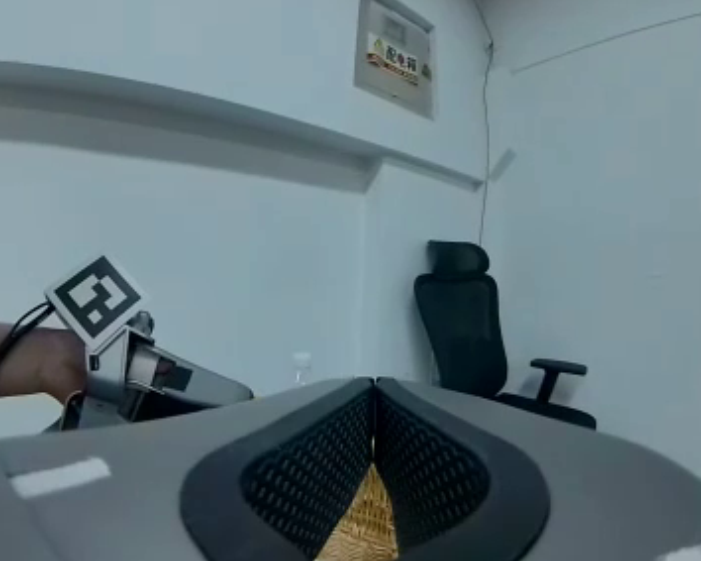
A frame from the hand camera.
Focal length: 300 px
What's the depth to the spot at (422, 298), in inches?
42.1 in, roughly.
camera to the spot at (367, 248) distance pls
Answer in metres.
Close to 1.136 m.
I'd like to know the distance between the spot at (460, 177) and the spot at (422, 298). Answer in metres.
Around 0.635 m.
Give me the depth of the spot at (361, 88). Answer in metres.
The depth is 0.947 m.
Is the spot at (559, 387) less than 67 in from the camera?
yes
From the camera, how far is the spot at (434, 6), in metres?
The camera is 1.061 m from the spot at (434, 6).
